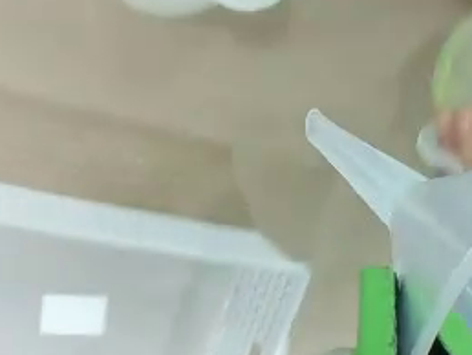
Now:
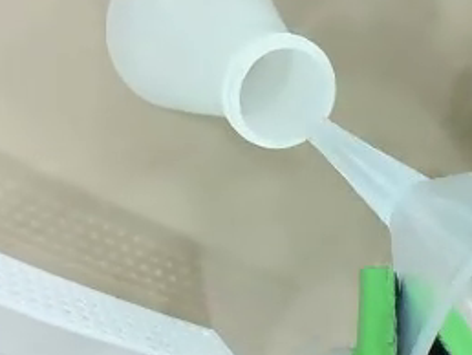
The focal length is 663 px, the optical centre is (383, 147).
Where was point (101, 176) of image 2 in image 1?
[119, 95]
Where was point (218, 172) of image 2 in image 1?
[232, 72]
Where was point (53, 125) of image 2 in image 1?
[64, 55]
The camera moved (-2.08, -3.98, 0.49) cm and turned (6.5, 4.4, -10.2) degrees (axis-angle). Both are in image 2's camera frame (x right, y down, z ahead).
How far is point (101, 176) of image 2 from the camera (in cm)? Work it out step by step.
Same point in image 1: (119, 95)
Lens distortion: too large to triangulate
Depth by eye ≈ 40.2 cm
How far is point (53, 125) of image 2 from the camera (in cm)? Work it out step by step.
Same point in image 1: (64, 55)
Lens distortion: too large to triangulate
Depth by eye ≈ 37.5 cm
